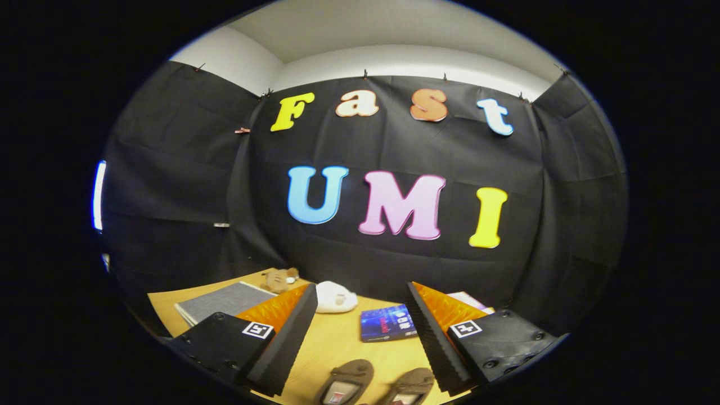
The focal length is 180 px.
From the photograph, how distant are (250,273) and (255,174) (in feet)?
2.516

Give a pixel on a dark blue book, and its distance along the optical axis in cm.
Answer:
(387, 323), 46.1 cm

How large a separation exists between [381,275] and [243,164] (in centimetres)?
122.6

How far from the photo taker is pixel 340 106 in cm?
93.4

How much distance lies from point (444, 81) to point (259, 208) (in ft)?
4.864

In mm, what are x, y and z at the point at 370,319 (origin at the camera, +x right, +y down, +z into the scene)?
(19, 405, 499)

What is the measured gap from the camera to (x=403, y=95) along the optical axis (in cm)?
83.5

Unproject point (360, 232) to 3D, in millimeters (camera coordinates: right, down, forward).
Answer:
(-23, 118, 851)

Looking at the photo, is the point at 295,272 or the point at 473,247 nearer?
the point at 473,247

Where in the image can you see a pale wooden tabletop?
[337, 343]

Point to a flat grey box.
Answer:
[222,300]

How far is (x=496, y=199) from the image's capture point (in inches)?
27.76

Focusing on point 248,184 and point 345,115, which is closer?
point 345,115

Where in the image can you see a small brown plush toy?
(279, 279)

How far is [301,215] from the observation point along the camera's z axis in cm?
93.6

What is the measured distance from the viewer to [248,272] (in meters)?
1.022

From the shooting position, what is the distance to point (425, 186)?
30.99 inches

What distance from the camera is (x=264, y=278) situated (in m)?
0.830

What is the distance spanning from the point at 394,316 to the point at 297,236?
67.5 centimetres

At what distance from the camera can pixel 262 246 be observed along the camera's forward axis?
101.0cm
